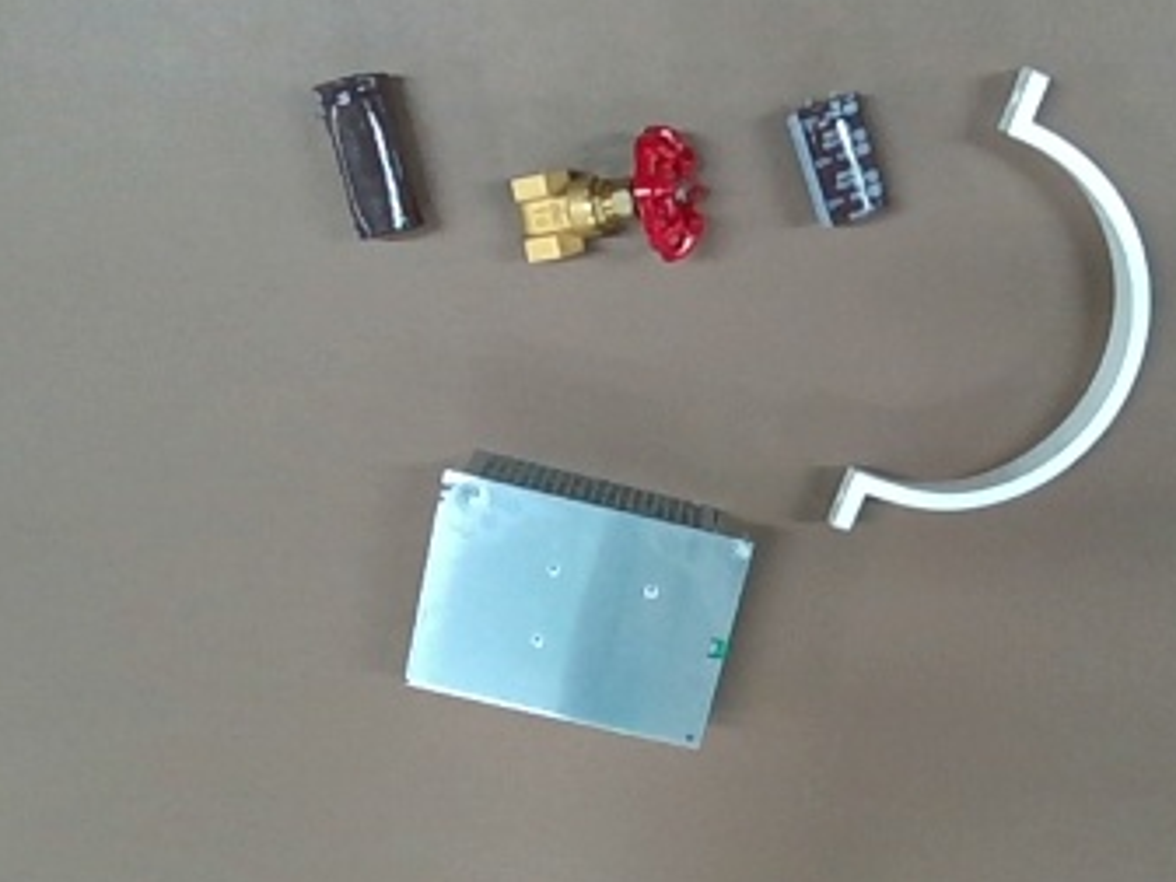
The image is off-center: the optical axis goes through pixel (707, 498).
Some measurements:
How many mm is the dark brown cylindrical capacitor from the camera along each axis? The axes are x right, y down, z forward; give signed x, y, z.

[-135, -154, 525]

